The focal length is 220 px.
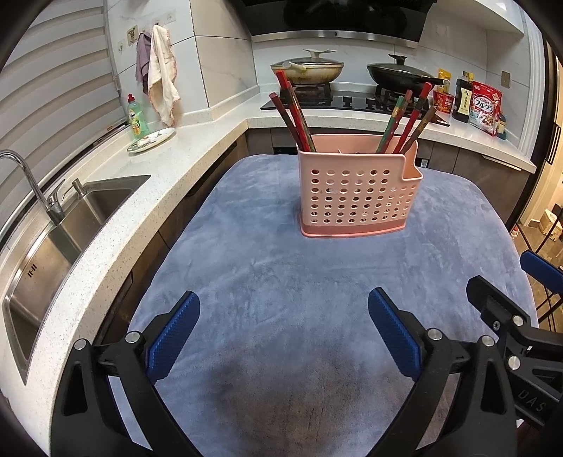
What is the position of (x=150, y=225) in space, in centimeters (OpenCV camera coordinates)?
(-23.7, -0.6, 33.7)

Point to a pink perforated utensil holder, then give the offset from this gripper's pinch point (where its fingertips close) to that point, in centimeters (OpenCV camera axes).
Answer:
[359,190], offset (10.4, -8.6, 14.5)

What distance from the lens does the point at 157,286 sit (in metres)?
0.289

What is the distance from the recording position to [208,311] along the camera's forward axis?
10.19 inches

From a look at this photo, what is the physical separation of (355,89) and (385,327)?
1.248 m

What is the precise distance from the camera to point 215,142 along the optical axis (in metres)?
0.534

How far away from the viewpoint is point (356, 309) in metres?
0.247

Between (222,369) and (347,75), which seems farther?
(347,75)

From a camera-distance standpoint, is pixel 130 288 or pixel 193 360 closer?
pixel 193 360

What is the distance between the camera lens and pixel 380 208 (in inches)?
11.75

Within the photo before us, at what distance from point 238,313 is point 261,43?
4.300 ft

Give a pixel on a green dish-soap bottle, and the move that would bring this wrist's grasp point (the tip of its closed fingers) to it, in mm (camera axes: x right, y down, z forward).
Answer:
(136,118), offset (-621, -505, 551)

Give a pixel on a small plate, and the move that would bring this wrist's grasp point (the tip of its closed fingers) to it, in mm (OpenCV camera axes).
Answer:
(151, 140), offset (-491, -367, 529)

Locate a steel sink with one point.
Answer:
(53, 243)

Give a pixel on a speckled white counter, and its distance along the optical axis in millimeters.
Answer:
(169,169), 453 millimeters

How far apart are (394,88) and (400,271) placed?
0.805 m

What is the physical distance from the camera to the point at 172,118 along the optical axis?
69.8 cm

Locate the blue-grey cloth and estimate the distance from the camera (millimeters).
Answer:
(267, 267), 305 millimeters

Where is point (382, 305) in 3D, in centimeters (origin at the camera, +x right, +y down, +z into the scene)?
(4.8, 3.7, 9.1)

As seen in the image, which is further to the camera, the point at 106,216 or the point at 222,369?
the point at 106,216

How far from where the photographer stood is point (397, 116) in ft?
0.804

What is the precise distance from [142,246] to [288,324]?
10.89 inches

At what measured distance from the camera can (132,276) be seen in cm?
29.9
